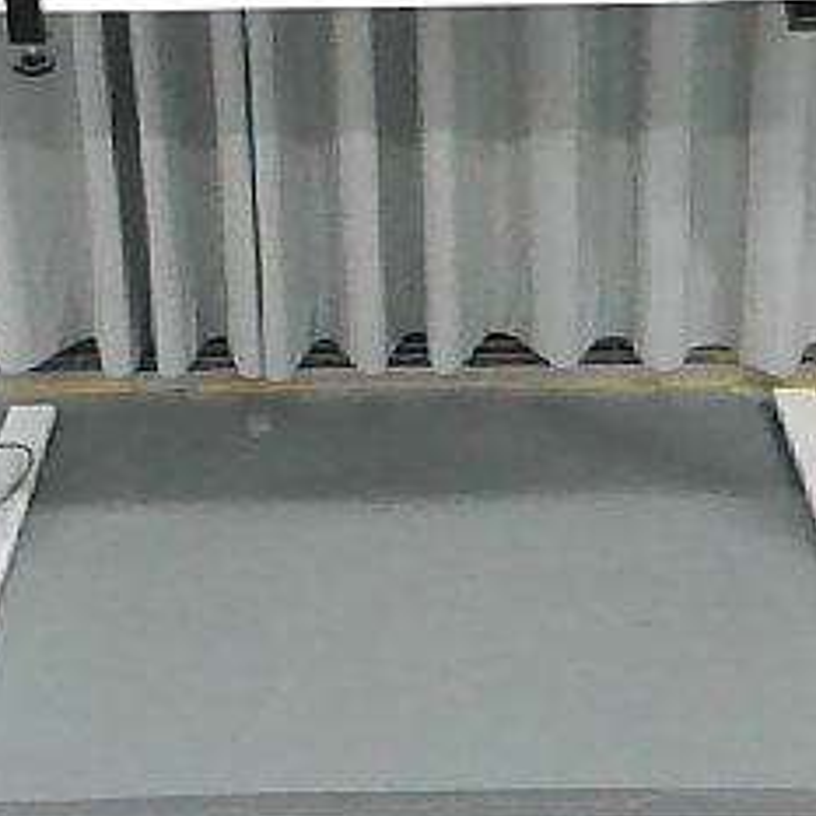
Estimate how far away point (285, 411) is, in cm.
243.3
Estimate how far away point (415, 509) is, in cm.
222.2
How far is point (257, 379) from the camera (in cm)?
242.0
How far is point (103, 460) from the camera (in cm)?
234.8
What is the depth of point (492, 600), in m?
2.024
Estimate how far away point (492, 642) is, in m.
1.949
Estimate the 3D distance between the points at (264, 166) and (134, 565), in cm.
54.1
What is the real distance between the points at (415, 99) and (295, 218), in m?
0.235
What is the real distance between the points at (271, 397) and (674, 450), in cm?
57.0
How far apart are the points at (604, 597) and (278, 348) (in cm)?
58.1
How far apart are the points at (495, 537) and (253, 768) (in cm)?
46.4
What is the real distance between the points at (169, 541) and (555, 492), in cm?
50.4
